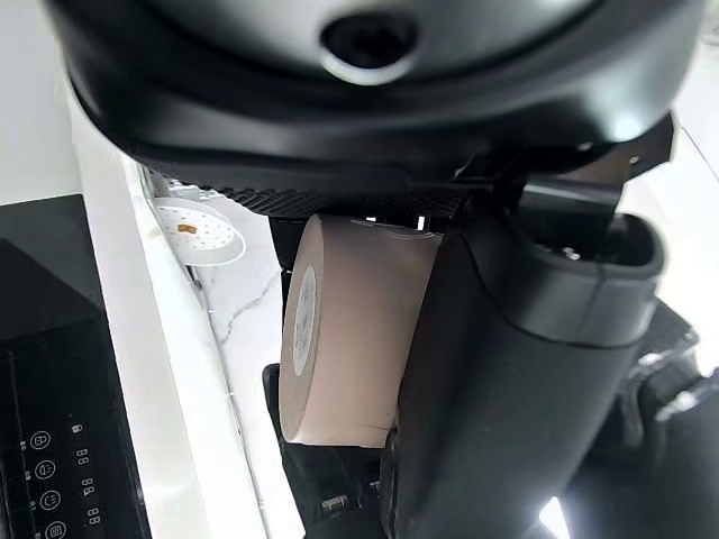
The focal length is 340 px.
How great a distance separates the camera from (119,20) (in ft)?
0.134

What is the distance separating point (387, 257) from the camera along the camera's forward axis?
0.089 metres

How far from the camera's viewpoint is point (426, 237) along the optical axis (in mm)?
91

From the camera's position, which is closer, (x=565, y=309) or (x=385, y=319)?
(x=565, y=309)

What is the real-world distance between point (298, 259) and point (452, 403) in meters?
0.068

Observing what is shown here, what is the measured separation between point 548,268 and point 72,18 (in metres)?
0.071

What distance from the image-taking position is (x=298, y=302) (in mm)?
105

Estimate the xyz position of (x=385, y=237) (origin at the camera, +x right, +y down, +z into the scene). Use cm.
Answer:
(0.3, -1.2, 9.2)

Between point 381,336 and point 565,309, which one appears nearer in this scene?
point 565,309

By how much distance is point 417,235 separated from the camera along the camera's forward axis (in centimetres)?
9.1

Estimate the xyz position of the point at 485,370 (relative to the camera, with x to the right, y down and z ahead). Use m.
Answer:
(0.020, 0.016, 0.063)

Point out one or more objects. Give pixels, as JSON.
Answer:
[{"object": "cup", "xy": [347, 326]}]

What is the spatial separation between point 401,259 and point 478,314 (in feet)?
0.104

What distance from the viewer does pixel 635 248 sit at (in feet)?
0.186

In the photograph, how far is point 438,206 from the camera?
8.7cm

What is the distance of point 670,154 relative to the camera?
0.061m

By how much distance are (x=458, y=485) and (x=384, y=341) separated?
0.114ft

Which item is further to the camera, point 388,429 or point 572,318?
point 388,429
